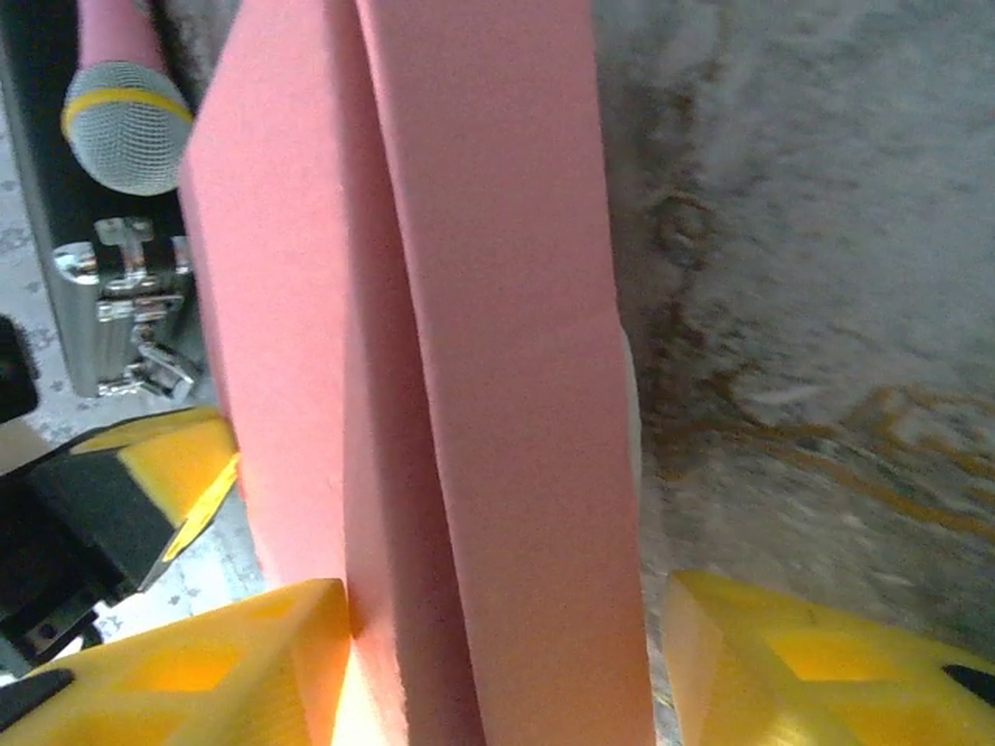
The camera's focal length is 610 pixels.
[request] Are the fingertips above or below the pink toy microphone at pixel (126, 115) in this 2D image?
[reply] below
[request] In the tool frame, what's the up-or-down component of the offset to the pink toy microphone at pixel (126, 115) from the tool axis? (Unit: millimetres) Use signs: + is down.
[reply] -62
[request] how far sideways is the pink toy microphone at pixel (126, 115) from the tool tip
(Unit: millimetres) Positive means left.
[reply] +158
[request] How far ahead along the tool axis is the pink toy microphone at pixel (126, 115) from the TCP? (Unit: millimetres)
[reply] 207
